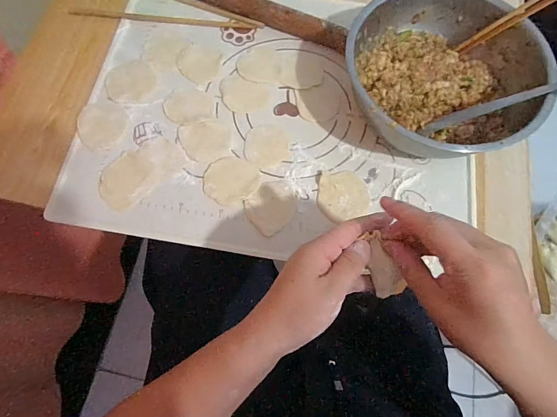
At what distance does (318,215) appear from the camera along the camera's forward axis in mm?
413

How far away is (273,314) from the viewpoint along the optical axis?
254 mm

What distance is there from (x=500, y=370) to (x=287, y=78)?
395 millimetres

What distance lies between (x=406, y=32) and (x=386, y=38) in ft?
0.10

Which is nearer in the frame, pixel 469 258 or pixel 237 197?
pixel 469 258

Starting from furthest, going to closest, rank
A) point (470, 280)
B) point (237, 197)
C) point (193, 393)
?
1. point (237, 197)
2. point (193, 393)
3. point (470, 280)

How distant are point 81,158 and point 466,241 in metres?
0.42

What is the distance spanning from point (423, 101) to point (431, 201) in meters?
0.13

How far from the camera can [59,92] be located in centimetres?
46.5

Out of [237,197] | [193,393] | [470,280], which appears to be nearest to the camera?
[470,280]

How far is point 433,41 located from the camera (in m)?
0.47

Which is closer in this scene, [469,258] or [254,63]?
[469,258]

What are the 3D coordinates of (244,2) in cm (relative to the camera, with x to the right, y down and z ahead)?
(-4.7, -28.5, 47.3)

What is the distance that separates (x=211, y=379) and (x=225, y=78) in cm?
36.8

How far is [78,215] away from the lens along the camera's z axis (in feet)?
1.30

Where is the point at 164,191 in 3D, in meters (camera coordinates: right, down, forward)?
(-0.138, -0.020, 0.413)

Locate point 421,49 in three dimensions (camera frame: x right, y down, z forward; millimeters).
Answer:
(186, -208, 451)

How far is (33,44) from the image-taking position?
46.8 centimetres

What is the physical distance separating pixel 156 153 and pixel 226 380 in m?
0.28

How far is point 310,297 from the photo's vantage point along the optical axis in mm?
252

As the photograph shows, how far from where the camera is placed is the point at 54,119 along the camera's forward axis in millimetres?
452

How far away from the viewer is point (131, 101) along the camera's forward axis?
0.45 meters

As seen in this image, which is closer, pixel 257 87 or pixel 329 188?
pixel 329 188
